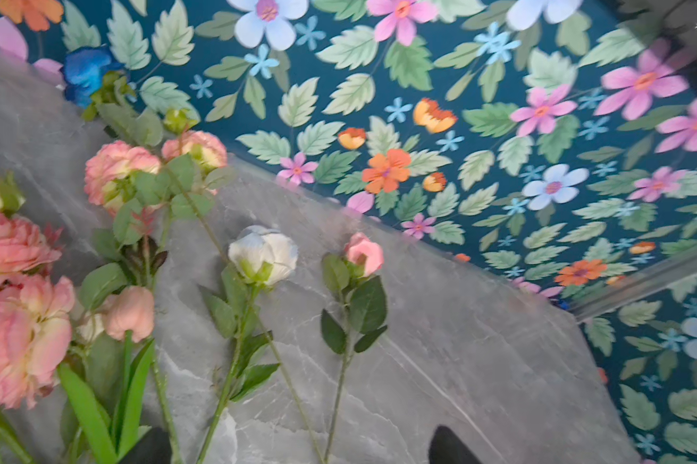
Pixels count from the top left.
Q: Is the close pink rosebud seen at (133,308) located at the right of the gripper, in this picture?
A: no
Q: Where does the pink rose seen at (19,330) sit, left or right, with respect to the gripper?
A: left
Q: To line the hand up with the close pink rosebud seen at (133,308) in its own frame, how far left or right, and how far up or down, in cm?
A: left 13.3 centimeters / down 7.8 centimeters
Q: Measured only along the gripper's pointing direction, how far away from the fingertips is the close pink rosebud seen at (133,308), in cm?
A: 16.1 centimeters
